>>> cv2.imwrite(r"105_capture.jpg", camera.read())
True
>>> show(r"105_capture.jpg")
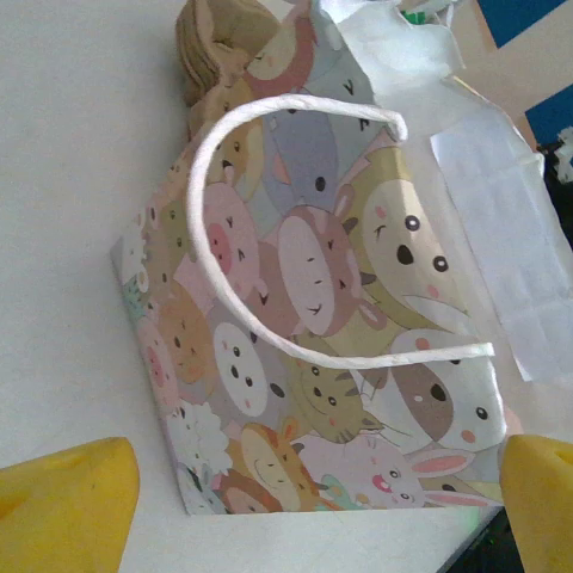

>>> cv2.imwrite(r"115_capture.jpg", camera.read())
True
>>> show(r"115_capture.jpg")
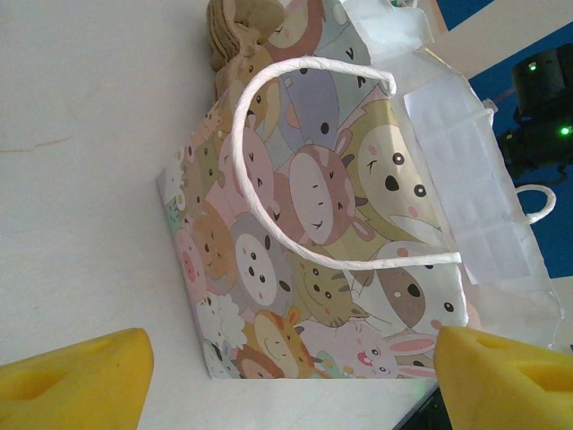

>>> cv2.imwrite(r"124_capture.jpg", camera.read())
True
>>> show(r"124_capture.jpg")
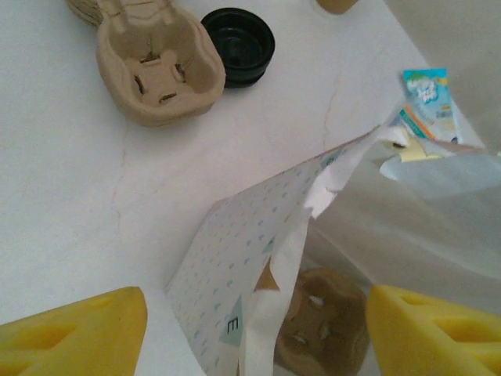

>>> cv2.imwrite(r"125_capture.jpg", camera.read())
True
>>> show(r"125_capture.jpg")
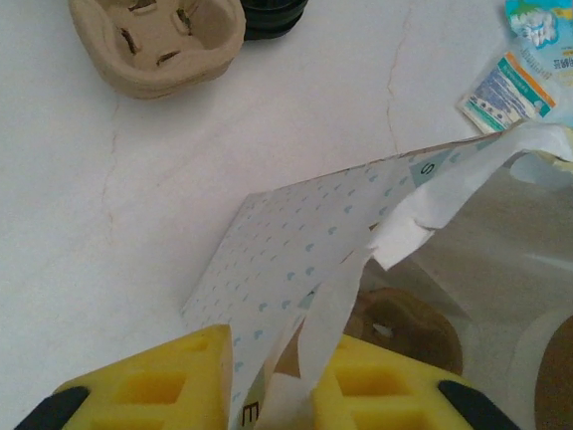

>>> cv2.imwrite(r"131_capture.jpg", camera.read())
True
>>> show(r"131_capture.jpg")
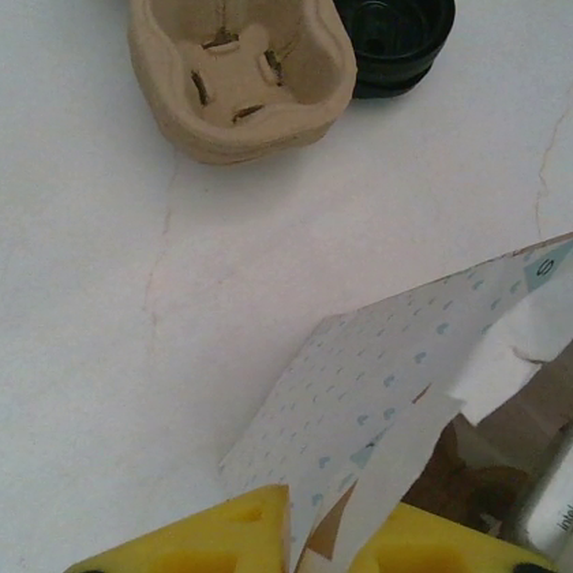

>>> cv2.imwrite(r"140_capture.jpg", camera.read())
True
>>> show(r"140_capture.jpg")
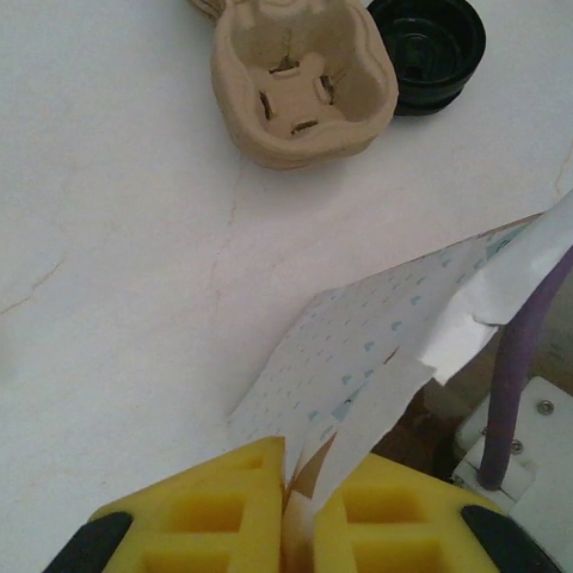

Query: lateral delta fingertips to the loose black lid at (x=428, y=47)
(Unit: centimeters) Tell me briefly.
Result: 10.1 centimeters right to line up with the loose black lid at (x=428, y=47).
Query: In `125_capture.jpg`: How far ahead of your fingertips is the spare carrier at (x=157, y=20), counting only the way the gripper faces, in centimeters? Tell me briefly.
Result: 25.7 centimeters or so.
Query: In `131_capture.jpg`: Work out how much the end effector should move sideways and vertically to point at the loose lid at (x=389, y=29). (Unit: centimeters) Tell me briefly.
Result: Adjust 5.3 centimeters right and 8.8 centimeters up.
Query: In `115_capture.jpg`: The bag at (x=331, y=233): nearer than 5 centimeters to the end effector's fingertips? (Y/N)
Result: N
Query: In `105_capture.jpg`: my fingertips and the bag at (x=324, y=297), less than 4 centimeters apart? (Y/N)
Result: N
